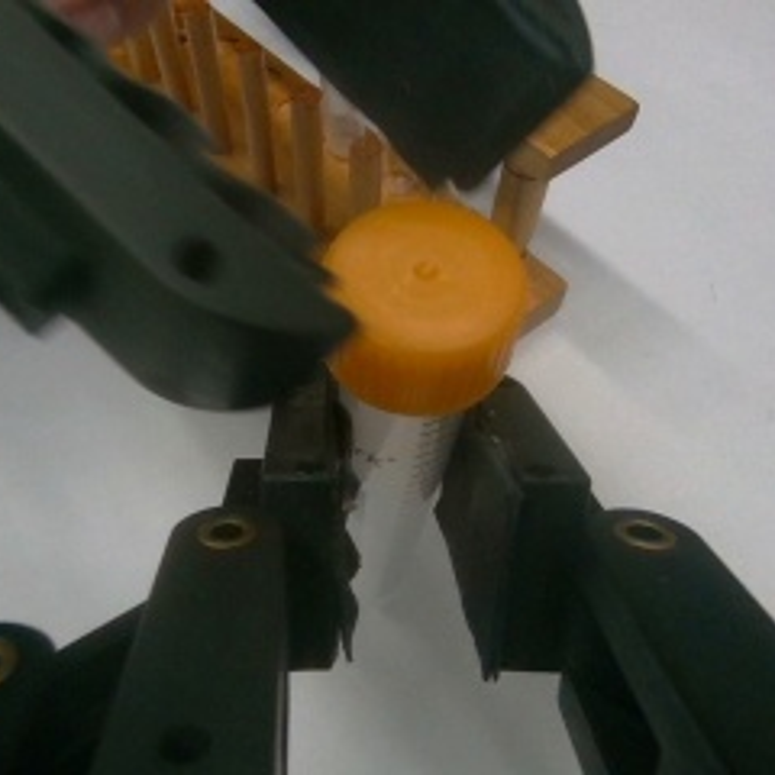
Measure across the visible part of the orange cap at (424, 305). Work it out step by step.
Physical size ~ 1.8 cm
Edges: (424, 201), (424, 414)
Apparent size = 414 - 201 = 213 px
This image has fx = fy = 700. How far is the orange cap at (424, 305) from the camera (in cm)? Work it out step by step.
Distance = focal length * physical size / apparent size = 700 * 1.8 / 213 = 5.9 cm
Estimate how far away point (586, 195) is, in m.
0.288
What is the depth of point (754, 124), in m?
0.311
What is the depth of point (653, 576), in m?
0.063
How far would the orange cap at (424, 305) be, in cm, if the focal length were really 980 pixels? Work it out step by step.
Distance = focal length * physical size / apparent size = 980 * 1.8 / 213 = 8.3 cm
